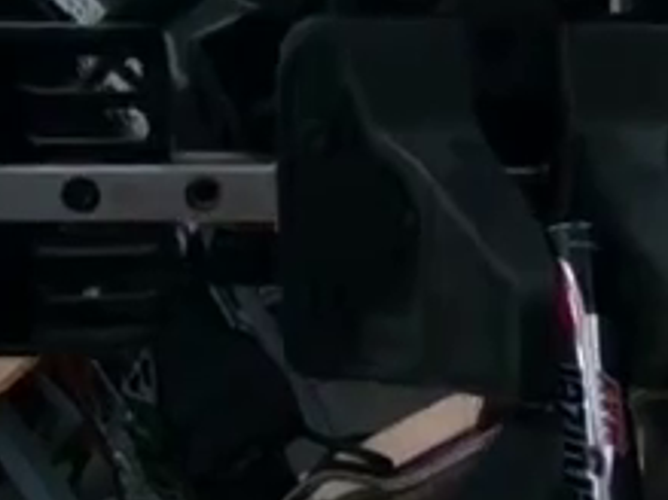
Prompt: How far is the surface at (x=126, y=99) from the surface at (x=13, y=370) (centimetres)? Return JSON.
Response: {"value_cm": 246.5}

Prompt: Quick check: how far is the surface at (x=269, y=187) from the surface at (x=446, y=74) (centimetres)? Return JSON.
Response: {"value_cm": 4.0}

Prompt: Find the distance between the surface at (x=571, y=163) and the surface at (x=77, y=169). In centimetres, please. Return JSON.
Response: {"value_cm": 8.5}

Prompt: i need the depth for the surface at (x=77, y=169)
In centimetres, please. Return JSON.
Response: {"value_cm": 17.6}

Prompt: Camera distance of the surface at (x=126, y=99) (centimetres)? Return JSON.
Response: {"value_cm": 18.1}

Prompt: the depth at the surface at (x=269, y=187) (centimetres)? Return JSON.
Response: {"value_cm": 17.3}

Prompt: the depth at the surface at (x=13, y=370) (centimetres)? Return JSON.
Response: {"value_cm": 251.6}

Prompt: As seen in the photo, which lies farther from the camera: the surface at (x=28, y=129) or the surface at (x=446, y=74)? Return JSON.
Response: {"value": "surface at (x=28, y=129)"}

